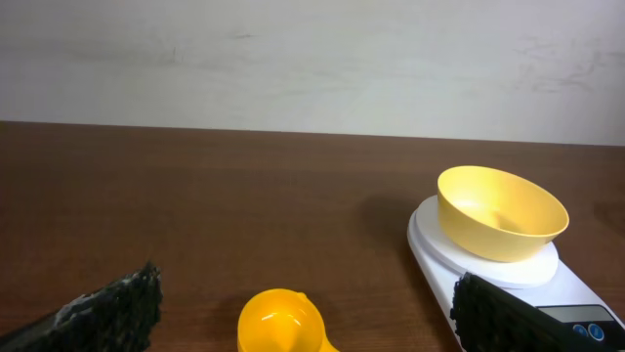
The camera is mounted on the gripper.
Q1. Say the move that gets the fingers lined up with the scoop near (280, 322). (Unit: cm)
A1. 2 left, then 14 down

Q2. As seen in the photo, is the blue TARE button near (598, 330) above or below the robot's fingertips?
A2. below

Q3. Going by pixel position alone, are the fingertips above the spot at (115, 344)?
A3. yes

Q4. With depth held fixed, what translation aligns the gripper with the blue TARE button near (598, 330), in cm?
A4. 24 right, then 16 down

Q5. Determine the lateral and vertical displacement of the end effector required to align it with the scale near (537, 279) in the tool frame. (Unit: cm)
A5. 21 right, then 14 down

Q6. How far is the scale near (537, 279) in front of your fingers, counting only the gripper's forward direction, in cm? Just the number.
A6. 15

